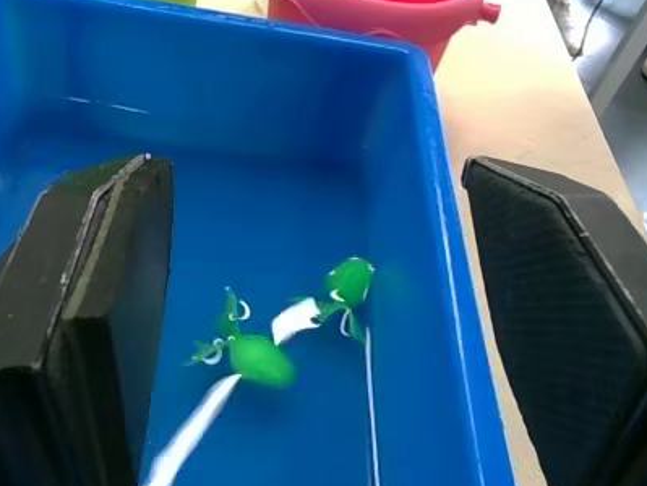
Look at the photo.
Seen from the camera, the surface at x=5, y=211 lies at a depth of 245 mm.
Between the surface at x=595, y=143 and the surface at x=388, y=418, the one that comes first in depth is the surface at x=388, y=418.
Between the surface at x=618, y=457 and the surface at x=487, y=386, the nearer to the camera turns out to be the surface at x=618, y=457.
